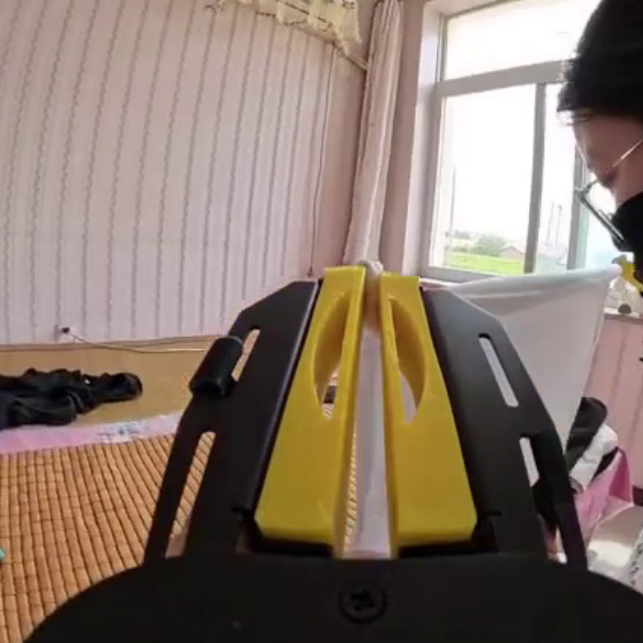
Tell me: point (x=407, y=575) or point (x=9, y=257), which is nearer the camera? Point (x=407, y=575) sits closer.
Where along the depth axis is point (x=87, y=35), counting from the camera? Point (x=87, y=35) sits about 1.68 meters away.
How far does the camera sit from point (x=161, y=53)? Roughly 1.92 meters from the viewpoint.
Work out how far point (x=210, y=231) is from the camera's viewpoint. About 2.34 meters.
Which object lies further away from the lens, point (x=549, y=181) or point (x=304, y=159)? It's point (x=304, y=159).
